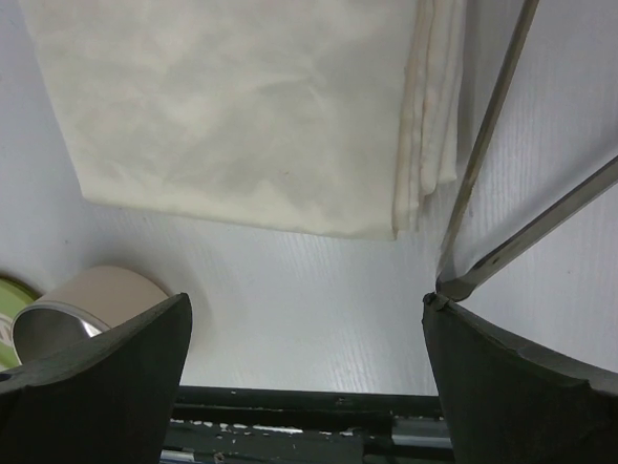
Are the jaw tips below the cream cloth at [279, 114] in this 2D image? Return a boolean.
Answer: True.
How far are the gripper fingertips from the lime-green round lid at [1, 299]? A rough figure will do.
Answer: The lime-green round lid at [1, 299] is 0.36 m away.
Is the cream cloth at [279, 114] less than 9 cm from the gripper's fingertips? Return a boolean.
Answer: false
